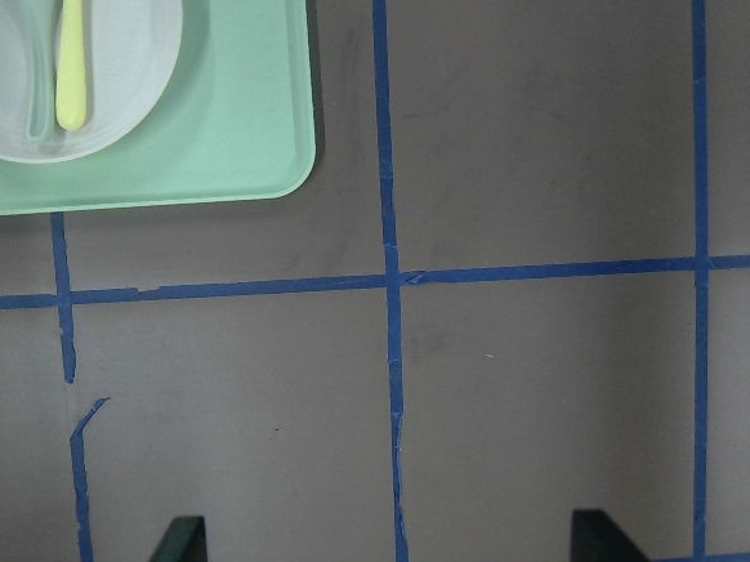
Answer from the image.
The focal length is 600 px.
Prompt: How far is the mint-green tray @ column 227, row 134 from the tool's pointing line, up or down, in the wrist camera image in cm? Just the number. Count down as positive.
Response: -15.7

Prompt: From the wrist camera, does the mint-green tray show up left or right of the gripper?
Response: left

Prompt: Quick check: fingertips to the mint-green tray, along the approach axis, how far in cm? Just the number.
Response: 29.0

